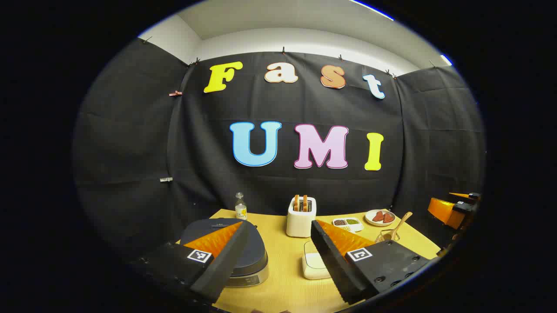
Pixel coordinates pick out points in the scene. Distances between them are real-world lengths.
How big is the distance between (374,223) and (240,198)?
29.60 inches

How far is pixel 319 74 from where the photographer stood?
0.753 meters

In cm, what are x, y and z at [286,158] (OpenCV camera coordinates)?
(5.2, -1.0, 82.3)

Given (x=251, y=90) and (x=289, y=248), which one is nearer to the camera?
(x=289, y=248)

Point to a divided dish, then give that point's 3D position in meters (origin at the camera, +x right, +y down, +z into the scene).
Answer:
(348, 224), at (0.381, 0.397, 0.606)

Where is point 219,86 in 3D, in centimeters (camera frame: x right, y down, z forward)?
(-42.9, -60.5, 82.3)

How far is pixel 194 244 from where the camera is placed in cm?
7.9

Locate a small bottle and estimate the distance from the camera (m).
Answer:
[240, 206], 0.680 m

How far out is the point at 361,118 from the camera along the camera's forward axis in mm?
738

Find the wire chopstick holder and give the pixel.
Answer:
[384,237]

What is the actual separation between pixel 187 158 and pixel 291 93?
2.822ft

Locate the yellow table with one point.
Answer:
[283, 287]

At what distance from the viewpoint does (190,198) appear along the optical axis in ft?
2.679

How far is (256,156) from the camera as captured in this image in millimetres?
829

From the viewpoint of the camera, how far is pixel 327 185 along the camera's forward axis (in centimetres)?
80.6

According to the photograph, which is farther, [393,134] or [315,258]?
[393,134]

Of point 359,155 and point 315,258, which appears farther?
point 359,155

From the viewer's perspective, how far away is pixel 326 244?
8.7 cm

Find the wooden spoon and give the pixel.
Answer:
[402,221]

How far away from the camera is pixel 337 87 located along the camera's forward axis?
2.422 feet

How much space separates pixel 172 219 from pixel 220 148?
0.720 meters

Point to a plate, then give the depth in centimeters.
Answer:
(379, 217), 57.8 centimeters

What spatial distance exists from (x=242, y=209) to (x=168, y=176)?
630 mm
